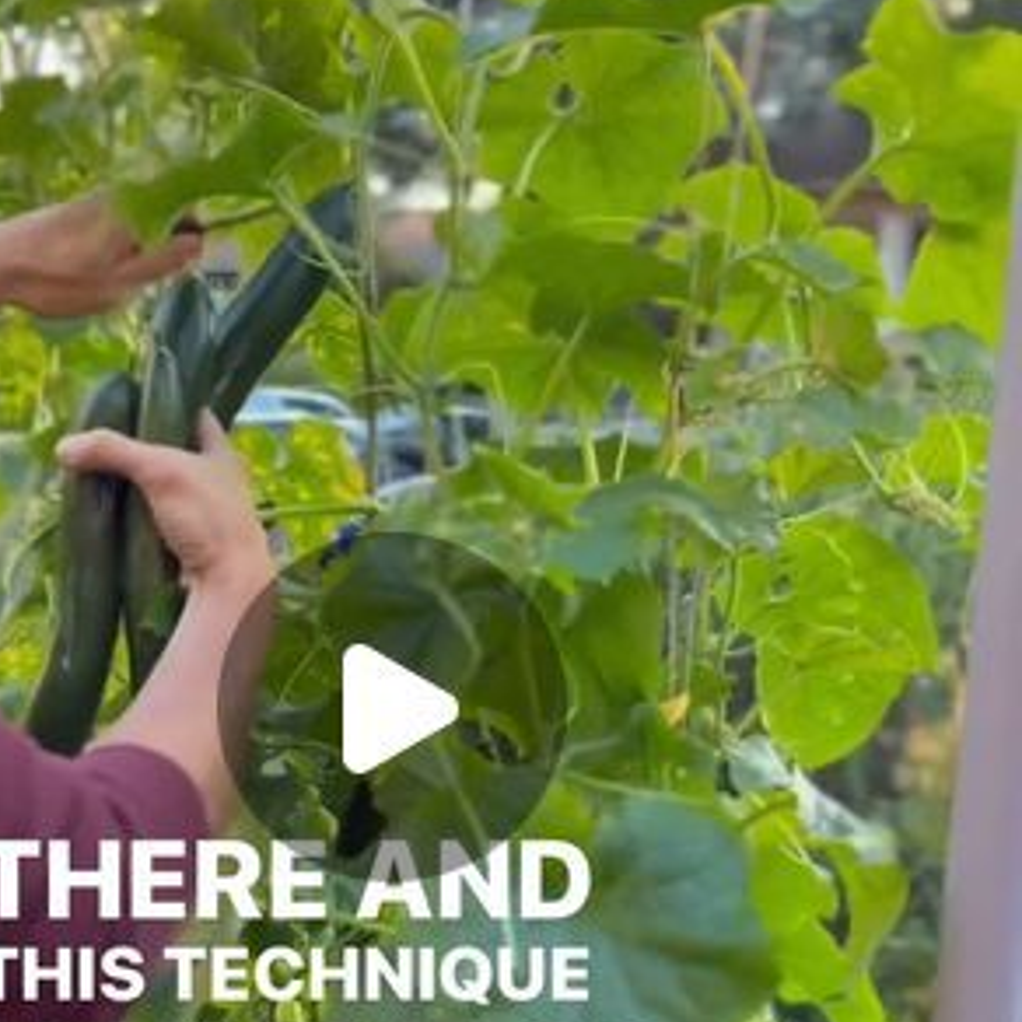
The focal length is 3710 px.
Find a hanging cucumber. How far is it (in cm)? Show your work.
Position in the image: (176, 432)
Opposite edges: (134, 687), (190, 278)
Apparent size = √((190 − 134)² + (687 − 278)²) = 413 px
Real size ≈ 26.7 cm
Depth = focal length × real size ÷ apparent size = 3710 × 26.7 ÷ 413 = 239.8 cm
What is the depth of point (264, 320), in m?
2.412
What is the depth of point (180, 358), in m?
2.404
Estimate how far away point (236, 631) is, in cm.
228.3
